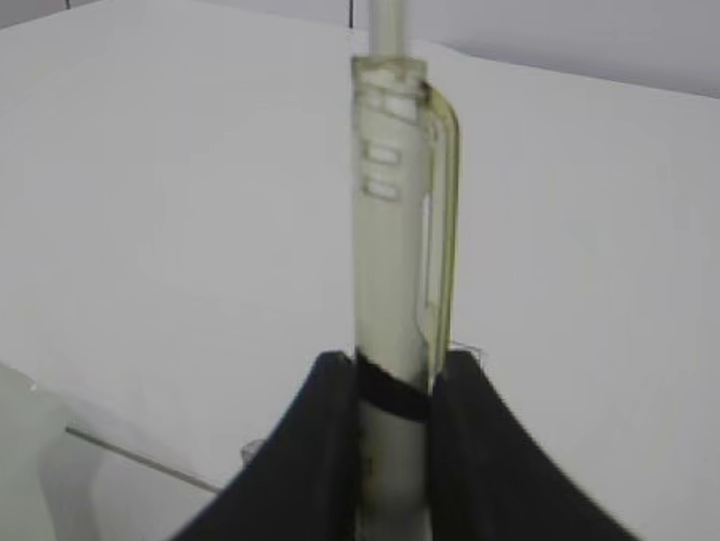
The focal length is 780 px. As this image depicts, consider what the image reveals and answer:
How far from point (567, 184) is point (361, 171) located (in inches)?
18.48

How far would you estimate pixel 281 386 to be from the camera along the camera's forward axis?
0.371 metres

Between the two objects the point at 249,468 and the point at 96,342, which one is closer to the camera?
the point at 249,468

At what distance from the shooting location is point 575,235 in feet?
1.602

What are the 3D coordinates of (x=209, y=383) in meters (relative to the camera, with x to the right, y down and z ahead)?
(-0.069, 0.052, 0.373)

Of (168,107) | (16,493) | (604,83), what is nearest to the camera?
(16,493)

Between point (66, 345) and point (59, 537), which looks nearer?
point (59, 537)

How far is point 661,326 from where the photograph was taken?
0.411m

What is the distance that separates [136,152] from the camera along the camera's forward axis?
0.579m

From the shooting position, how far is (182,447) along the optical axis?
34.0cm

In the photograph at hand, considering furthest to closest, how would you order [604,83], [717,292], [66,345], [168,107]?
[604,83], [168,107], [717,292], [66,345]

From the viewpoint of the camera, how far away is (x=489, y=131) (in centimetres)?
62.2

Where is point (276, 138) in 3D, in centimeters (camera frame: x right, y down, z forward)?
(-6.4, -10.3, 60.5)

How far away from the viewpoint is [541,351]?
1.288 ft

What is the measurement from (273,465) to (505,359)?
0.312 metres

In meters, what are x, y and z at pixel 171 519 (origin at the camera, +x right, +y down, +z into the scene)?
(-0.071, 0.094, 0.311)

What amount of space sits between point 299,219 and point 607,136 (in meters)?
0.278

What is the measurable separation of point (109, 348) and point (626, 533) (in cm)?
35.1

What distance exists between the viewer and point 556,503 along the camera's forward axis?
0.079 m

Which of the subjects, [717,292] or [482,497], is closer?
[482,497]

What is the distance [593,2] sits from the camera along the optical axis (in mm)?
729

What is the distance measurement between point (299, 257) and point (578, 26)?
1.454 feet

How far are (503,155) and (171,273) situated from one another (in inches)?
10.63
